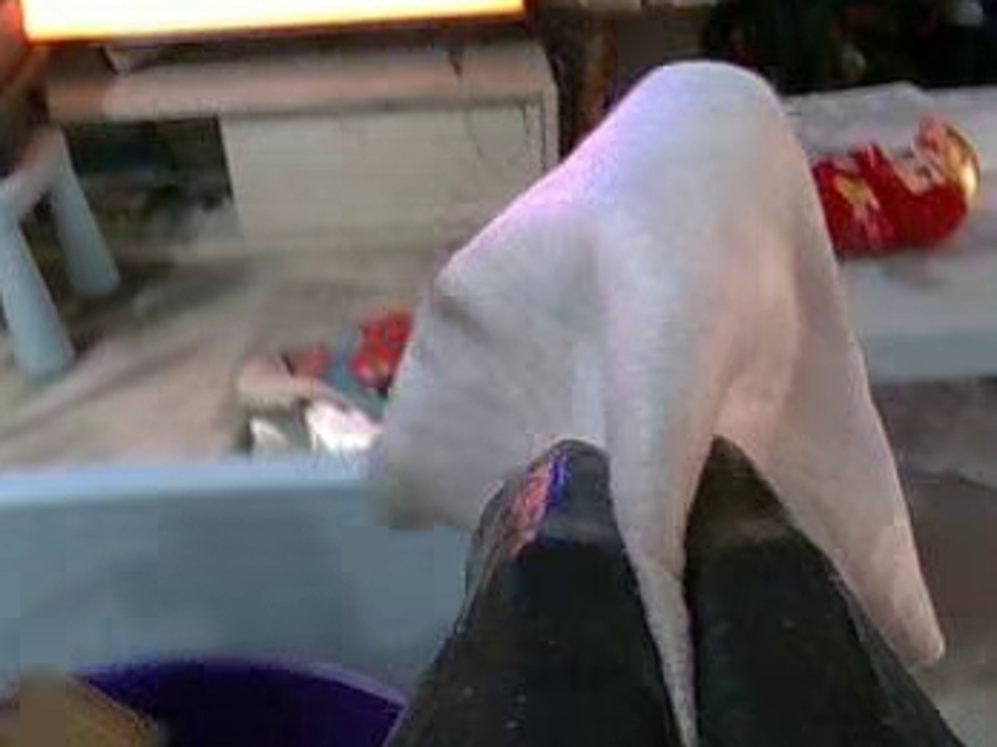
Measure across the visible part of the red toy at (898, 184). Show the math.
True size ~ 8.1 cm
Edges: (886, 151), (921, 245)
Size in pixels = sqrt((921 - 886)**2 + (245 - 151)**2) = 100 px
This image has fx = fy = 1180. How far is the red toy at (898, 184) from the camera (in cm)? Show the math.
Distance from the camera = focal length * true size / size in pixels = 1180 * 8.1 / 100 = 95.6 cm
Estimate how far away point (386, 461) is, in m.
0.130
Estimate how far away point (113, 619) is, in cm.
47.4
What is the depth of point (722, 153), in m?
0.101
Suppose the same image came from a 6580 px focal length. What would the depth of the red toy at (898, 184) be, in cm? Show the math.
Distance from the camera = focal length * true size / size in pixels = 6580 * 8.1 / 100 = 533.0 cm
